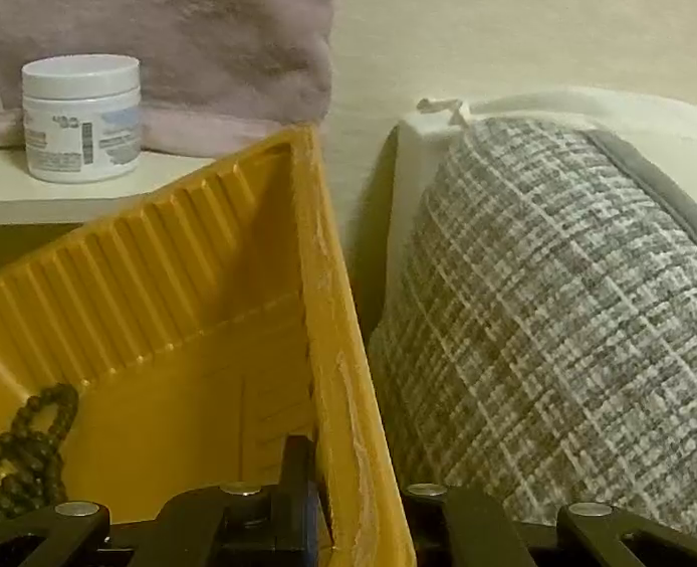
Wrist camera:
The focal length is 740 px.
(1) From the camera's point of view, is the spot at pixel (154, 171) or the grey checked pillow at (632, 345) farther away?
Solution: spot at pixel (154, 171)
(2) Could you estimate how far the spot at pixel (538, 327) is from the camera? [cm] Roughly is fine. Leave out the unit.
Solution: 26
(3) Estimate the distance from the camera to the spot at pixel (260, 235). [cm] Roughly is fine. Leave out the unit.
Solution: 33
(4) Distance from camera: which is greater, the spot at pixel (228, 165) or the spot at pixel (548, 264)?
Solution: spot at pixel (228, 165)
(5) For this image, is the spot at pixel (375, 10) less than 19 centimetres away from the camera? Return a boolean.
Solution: False
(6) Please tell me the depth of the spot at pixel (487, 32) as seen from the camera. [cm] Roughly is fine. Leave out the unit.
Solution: 47
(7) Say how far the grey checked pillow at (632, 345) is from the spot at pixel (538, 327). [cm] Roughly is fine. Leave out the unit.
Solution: 4
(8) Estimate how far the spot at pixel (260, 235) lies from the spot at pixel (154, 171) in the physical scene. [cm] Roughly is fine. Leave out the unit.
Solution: 9
